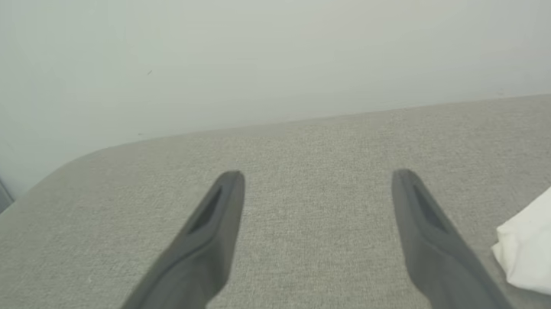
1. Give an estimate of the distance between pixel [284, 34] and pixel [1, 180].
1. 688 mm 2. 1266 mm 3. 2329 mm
1. 688 mm
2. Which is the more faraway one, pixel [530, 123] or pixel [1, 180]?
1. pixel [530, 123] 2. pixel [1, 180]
2. pixel [1, 180]
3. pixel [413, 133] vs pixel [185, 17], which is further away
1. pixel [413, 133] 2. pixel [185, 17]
2. pixel [185, 17]
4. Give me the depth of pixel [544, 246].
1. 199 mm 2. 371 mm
1. 199 mm
